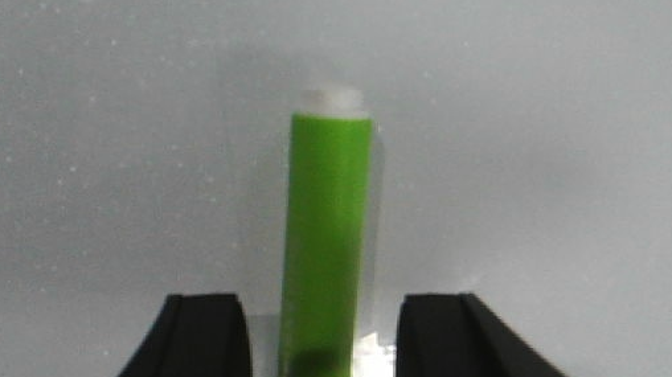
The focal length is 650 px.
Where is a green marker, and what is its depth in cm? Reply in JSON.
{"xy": [332, 126], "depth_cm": 12.1}
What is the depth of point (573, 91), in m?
0.140
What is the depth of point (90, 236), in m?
0.140
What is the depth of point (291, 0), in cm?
13.5
